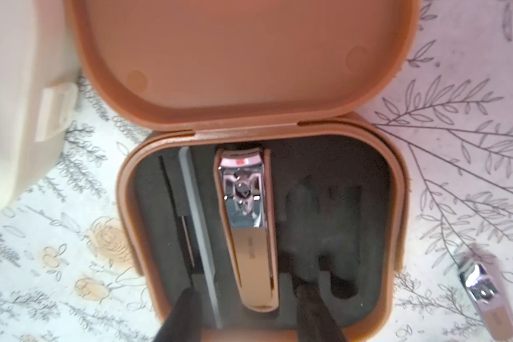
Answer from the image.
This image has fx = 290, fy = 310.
In the gripper's frame, where vertically is the rose-gold clipper at [247, 228] compared with the gripper's line of pointing, in centimetres?
1.1 cm up
How far away from the viewer does the rose-gold clipper at [247, 228] sit, in centimetres?
11.1 cm
